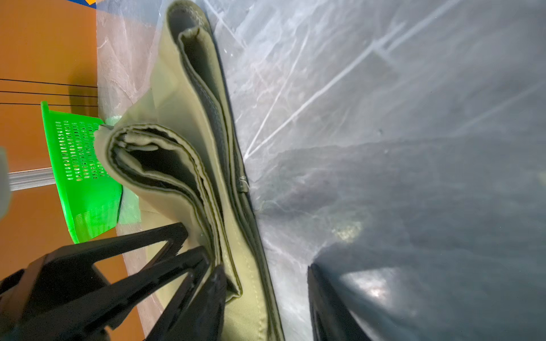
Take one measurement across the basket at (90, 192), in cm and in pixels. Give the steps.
Real size ≈ 31.8 cm
Opposite edges: (69, 113), (101, 233)
Size in pixels = √((101 − 69)² + (233 − 113)²) = 124 px
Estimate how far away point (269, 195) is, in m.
0.110
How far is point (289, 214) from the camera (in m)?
0.101
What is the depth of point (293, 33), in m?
0.084
